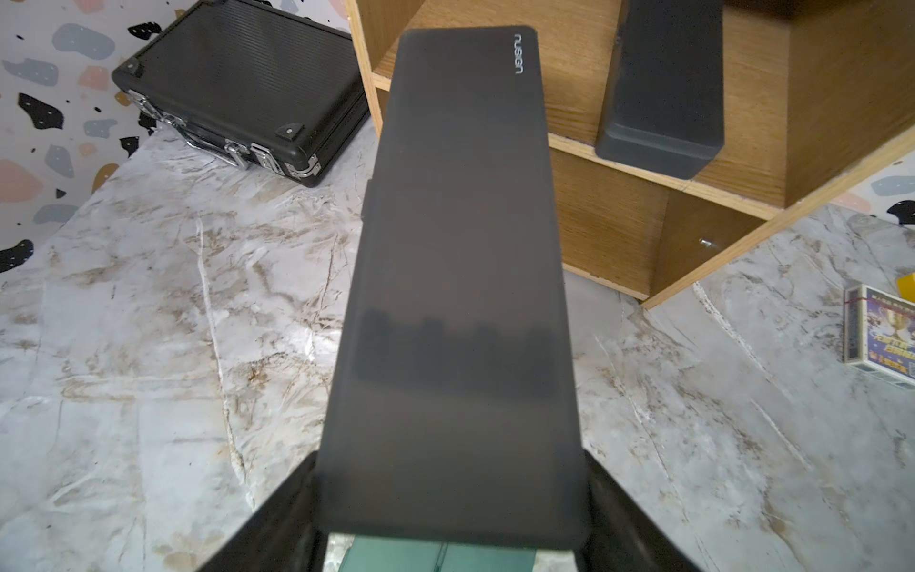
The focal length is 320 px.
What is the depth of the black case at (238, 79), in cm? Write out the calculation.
True span ≈ 31.1 cm
Edge pixels: (146, 45), (358, 125)
Span in pixels = √((358 − 146)² + (125 − 45)²) = 227 px
Distance from the camera = focal length × true span ÷ span in pixels = 320 × 31.1 ÷ 227 = 43.8 cm
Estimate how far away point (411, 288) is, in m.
0.096
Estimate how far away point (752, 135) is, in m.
0.230
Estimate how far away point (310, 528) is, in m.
0.082
